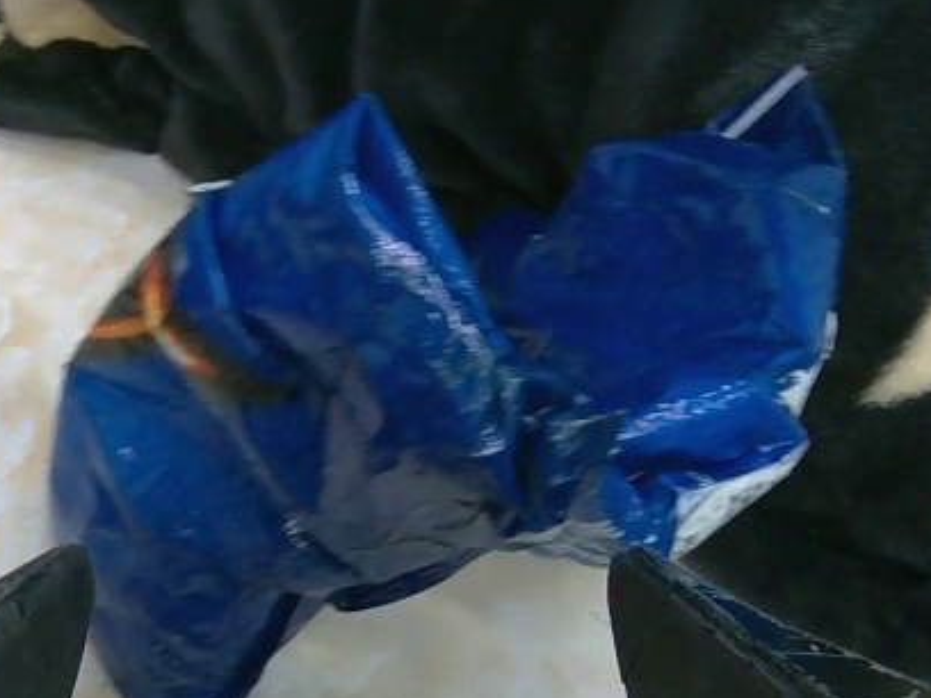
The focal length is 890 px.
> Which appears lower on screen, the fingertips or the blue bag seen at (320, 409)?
The fingertips
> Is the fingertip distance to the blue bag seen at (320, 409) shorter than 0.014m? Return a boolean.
False
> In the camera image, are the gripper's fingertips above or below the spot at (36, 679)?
Above
